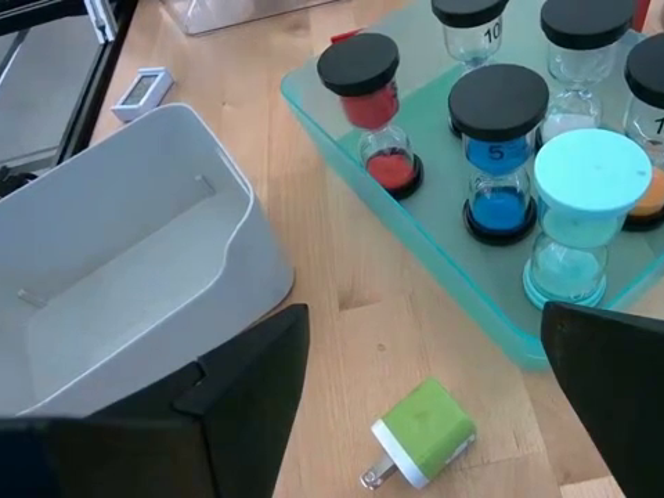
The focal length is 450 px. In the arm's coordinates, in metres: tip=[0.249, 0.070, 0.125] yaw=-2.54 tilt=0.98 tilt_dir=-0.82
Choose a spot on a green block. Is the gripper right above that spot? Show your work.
Green block: at (426, 429)
Spot straight below the gripper: (469, 429)
Error right in the image ≈ -0.019 m
Error up in the image ≈ -0.001 m
Image right, in the arm's axes = (cos(yaw), sin(yaw)) = (cos(-2.54), sin(-2.54)) = (-0.824, -0.566)
Image up, in the arm's axes = (-sin(yaw), cos(yaw)) = (0.566, -0.824)
Move = error right × image right + error up × image up = -0.019 × (-0.824, -0.566) + (-0.001) × (0.566, -0.824) = (0.015, 0.012) m
Goal = tip + move = (0.249, 0.070) + (0.015, 0.012) = (0.264, 0.082) m
Distance to move = √(0.015² + 0.012²) = 0.019 m
Lined up (within 0.02 m)? 0.019 < 0.02, so yes
